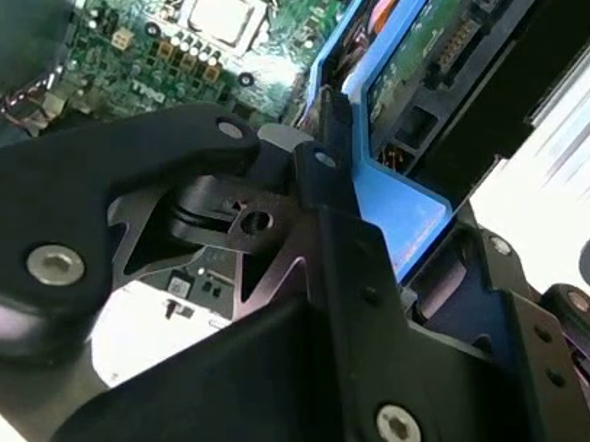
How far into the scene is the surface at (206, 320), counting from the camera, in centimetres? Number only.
35.1
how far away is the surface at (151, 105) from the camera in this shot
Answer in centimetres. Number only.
44.7
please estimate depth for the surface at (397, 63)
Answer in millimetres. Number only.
141
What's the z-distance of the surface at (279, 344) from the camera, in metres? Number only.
0.076
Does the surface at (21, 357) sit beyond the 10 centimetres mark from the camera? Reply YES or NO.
NO
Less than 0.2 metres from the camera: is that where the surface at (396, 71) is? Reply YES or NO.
YES
